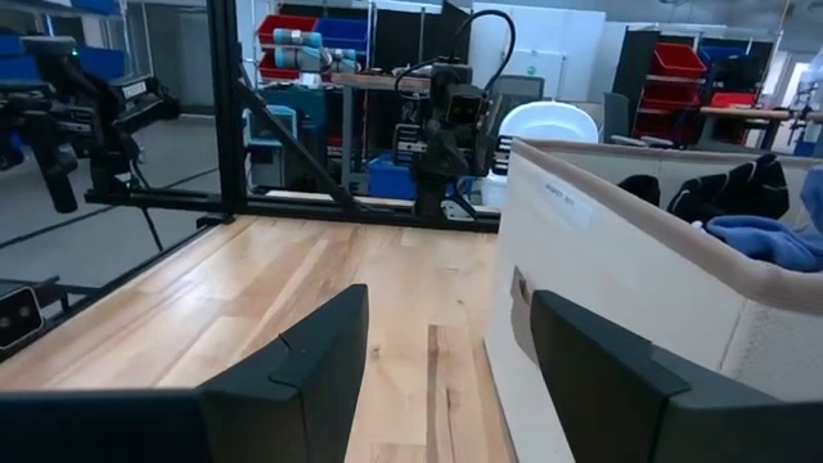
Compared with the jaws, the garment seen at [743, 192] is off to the right.
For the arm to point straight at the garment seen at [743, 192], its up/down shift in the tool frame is 2.2 centimetres down.
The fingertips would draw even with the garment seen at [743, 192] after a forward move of 20.3 centimetres.
